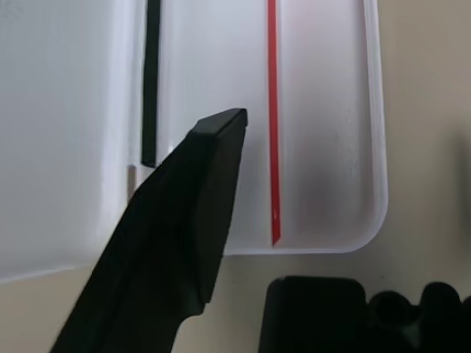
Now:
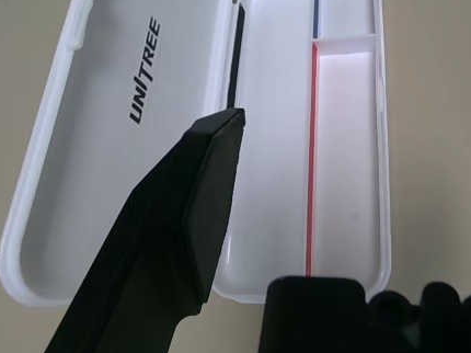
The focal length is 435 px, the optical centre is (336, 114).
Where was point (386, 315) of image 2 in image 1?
on the gripper
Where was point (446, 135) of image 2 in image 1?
[460, 20]
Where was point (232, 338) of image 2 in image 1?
hidden
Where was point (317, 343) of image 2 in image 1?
on the gripper
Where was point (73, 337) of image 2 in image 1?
on the gripper
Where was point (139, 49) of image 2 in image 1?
out of view
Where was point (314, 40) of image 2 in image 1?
out of view
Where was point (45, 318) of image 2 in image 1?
out of view
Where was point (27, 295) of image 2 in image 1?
out of view
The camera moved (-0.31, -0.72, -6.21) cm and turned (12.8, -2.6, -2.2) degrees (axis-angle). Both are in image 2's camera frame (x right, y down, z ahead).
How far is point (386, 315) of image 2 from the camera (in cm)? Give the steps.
Same point in image 1: it moves with the camera, so can't triangulate
Depth: about 6.2 cm
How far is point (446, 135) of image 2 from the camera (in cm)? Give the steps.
Same point in image 1: (460, 20)
Lens distortion: small
Without the rotation = (460, 20) rotated by (-12.8, 2.6, 2.2) degrees = (480, 123)
Parallax in x = 480 - 446 = 34 px
Pixels from centre = 480 - 336 = 144 px
Depth = (focal length * move right - pixels from centre * move ahead) / parallax = (435 * (-0.31) - 144 * (-6.21)) / 34 = (-134.85 - (-894.24)) / 34 = 759.39 / 34 = 22.3 cm
